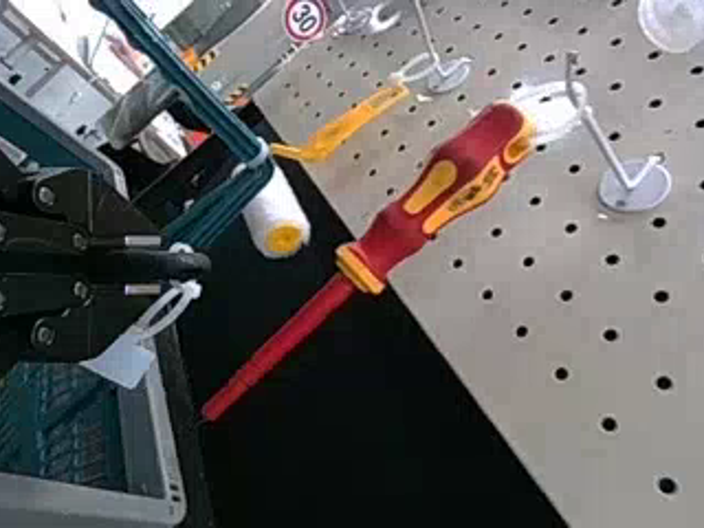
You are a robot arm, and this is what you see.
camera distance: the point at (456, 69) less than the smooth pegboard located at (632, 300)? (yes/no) No
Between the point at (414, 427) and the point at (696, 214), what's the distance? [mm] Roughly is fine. 182
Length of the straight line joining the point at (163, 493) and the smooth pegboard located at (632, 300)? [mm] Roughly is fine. 227
